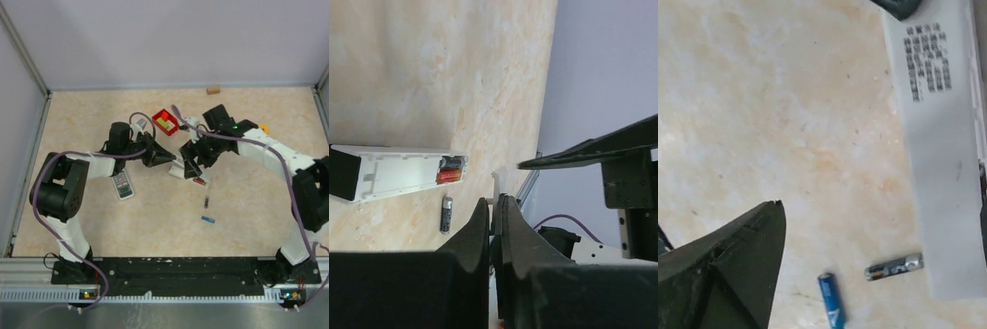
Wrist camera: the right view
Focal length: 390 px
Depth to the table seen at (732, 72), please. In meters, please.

about 0.291 meters

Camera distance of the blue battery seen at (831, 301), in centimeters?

about 29.2 centimeters

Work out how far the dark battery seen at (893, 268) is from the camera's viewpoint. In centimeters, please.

about 25.9 centimeters

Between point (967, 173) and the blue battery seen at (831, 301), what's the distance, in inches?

about 7.0 inches

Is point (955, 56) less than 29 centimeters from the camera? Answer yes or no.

yes

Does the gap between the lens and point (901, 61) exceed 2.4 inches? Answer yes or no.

yes

